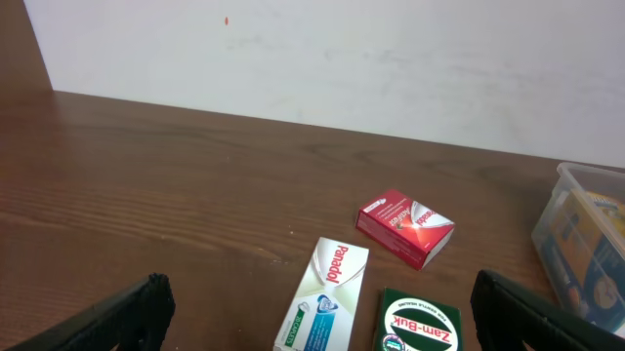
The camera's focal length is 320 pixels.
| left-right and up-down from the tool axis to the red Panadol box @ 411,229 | right 10 centimeters / down 13 centimeters |
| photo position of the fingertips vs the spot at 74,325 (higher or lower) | higher |
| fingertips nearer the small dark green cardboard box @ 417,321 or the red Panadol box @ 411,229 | the small dark green cardboard box |
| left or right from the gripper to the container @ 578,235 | right |
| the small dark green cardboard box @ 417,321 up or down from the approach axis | down |
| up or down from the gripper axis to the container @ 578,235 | down |
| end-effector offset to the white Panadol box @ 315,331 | right 0 centimeters / down 13 centimeters / forward 9 centimeters |
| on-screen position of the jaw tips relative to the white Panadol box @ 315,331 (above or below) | above |
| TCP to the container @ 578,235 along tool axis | 18 centimeters |
